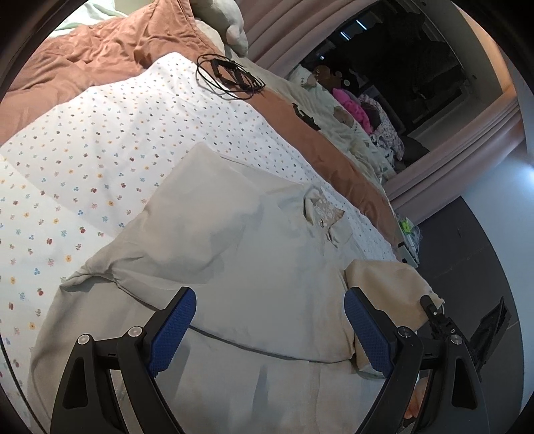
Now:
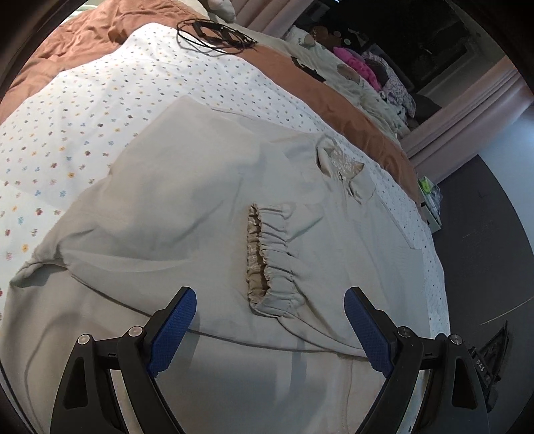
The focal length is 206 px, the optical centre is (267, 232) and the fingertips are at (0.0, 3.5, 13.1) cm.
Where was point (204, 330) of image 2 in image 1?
[215, 334]
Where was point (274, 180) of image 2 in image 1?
[268, 227]
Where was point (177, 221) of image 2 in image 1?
[199, 256]
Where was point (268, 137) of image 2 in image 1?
[265, 188]
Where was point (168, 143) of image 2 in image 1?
[190, 190]
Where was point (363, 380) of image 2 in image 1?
[330, 385]
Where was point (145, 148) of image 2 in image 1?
[172, 192]
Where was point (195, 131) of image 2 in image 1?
[210, 181]
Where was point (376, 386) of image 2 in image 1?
[346, 391]
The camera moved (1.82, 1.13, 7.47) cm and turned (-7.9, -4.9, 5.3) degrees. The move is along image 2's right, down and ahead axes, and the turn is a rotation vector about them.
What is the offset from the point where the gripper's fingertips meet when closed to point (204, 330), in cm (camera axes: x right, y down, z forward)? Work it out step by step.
In image 1: (215, 334)
Lens distortion: significant, but it mostly cancels in the depth
With the camera's turn undone = (215, 334) rotated by (7.9, 4.9, -5.3) degrees = (243, 303)
Parallax in x = 243 - 204 = 39 px
Pixels from centre = 243 - 267 = -24 px
Depth = (focal length * move right - pixels from centre * move ahead) / parallax = (206 * 1.82 - (-24) * 7.47) / 39 = (374.92 - (-179.28)) / 39 = 554.2 / 39 = 14.2 cm
Right of the camera ~ -5.0 cm
Down from the camera ~ 7.6 cm
From the fingertips = (right, down, depth) - fingertips = (-5.0, 7.6, 14.2) - (0.0, 3.5, 13.1) = (-5.0, 4.1, 1.1) cm
If I closed now, would that point be between the fingertips? no
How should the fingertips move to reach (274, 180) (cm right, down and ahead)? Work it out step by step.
In image 1: (268, 227)
Lens distortion: too large to triangulate
Depth by eye ~ 25.7 cm
Right of the camera ~ 0.9 cm
Down from the camera ~ -6.7 cm
From the fingertips = (right, down, depth) - fingertips = (0.9, -6.7, 25.7) - (0.0, 3.5, 13.1) = (0.9, -10.2, 12.6) cm
If I closed now, would that point be between the fingertips? no
